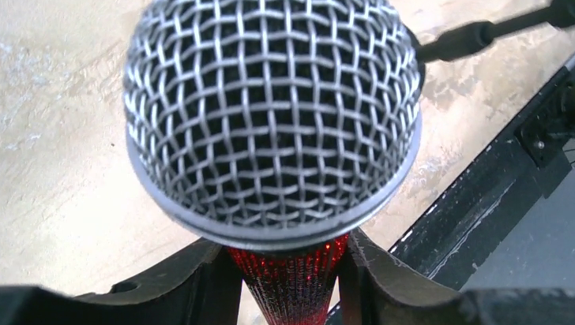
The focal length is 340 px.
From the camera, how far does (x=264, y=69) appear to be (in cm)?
5.3

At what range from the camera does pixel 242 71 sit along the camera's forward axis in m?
0.053

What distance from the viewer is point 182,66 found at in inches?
2.24

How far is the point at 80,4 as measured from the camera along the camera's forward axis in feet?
0.970

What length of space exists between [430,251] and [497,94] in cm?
22.0

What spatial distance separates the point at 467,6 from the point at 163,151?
45.5 cm

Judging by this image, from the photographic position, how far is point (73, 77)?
29.8 centimetres

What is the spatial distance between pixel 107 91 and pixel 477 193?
0.427m

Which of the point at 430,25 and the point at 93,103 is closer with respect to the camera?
the point at 93,103

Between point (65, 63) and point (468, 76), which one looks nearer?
point (65, 63)

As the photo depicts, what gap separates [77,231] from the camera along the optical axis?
0.308 meters

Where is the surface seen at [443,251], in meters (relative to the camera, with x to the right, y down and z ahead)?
(0.195, 0.111, 0.409)

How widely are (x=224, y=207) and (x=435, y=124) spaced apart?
1.282ft

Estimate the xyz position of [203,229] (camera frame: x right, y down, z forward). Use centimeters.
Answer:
(-1.6, 1.3, 6.5)

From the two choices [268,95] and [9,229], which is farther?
[9,229]

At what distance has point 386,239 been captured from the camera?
39.1 cm

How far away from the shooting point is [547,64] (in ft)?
1.443

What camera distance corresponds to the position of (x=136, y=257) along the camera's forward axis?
0.321 m

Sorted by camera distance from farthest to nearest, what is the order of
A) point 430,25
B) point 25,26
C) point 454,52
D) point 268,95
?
point 430,25 > point 25,26 > point 454,52 > point 268,95

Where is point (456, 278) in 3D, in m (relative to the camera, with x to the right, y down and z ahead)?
(0.213, 0.147, 0.414)

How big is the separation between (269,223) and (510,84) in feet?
1.582

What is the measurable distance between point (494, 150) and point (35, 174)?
49.7cm

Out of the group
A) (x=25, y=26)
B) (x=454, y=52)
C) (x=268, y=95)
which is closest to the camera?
(x=268, y=95)
